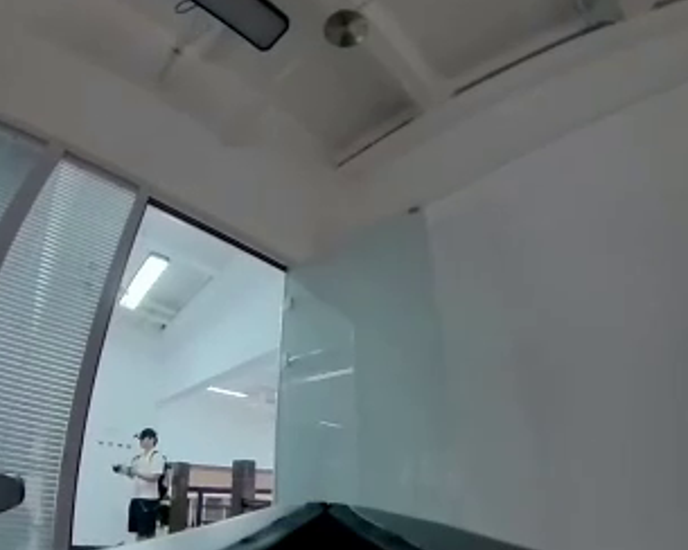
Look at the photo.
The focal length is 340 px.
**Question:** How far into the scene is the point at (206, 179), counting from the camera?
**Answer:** 181.4cm

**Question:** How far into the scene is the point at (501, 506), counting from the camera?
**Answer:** 92.7cm

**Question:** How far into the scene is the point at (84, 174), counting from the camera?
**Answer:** 128.4cm

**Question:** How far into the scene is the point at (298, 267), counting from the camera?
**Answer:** 200.8cm

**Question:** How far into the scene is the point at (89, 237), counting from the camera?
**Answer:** 120.5cm

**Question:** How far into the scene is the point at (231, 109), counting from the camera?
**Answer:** 224.3cm

